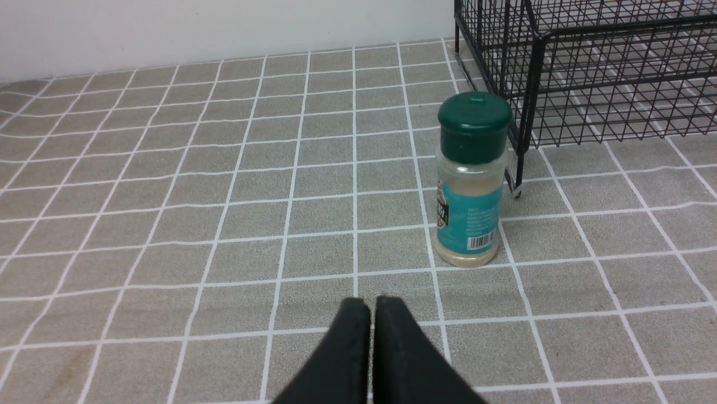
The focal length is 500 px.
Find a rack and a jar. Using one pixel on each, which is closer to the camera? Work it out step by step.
Rack: pixel (587, 67), depth ≈ 46.7 cm
Jar: pixel (471, 179), depth ≈ 26.9 cm
Comparison: 26.9 < 46.7
Closer: jar
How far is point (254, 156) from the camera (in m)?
0.421
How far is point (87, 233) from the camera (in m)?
0.362
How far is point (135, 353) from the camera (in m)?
0.282
